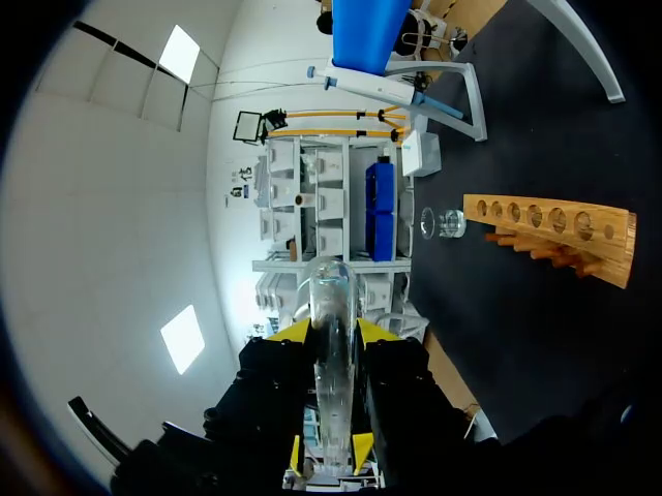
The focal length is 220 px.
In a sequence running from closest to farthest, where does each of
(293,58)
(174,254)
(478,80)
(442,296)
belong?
(478,80)
(442,296)
(174,254)
(293,58)

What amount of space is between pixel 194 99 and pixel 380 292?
115.69 inches

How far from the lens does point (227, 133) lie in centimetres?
220.3

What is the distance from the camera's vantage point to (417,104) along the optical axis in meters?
0.24

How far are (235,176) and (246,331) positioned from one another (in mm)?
2082

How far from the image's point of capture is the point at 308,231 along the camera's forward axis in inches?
90.93

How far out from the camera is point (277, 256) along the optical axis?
2311 millimetres

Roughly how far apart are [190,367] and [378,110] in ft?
11.91

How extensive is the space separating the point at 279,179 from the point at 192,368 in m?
2.33

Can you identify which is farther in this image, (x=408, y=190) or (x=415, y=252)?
(x=408, y=190)

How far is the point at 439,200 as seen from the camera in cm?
51.5

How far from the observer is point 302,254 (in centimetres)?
214.3

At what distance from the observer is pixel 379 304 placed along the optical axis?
6.309 ft

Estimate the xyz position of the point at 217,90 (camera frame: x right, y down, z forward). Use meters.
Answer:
(-1.563, -2.010, 2.067)

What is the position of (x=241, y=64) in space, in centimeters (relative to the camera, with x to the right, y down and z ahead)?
(-125.3, -236.5, 198.9)

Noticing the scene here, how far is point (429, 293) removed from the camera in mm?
577

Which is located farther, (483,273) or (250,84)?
(250,84)
